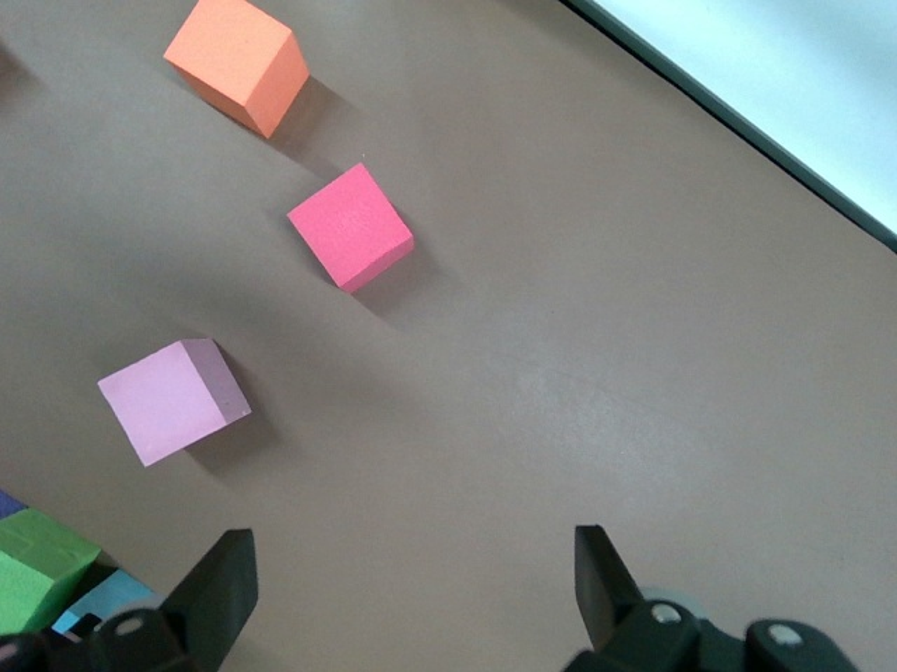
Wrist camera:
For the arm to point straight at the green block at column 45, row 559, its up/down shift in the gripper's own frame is 11.5 centimeters down.
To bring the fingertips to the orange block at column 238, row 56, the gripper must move 12.5 centimeters left, 21.9 centimeters up and 21.1 centimeters forward.
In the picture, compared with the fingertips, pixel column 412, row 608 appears lower.
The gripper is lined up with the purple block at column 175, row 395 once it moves 16.5 centimeters left and 0.1 centimeters up.
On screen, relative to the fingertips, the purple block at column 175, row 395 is higher.
